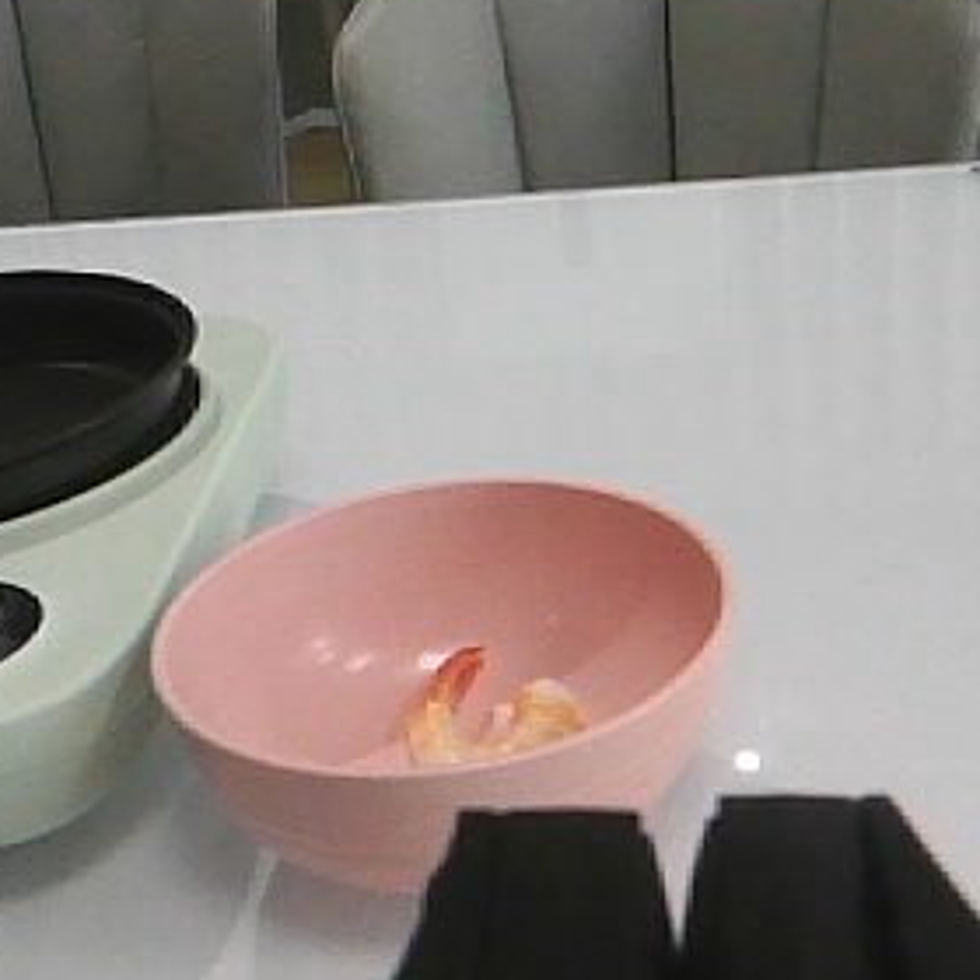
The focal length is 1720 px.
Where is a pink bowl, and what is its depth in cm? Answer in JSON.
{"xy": [281, 652], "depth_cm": 42.9}
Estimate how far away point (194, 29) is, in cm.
166.7
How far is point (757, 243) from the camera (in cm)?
80.5
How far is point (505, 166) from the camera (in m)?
1.316
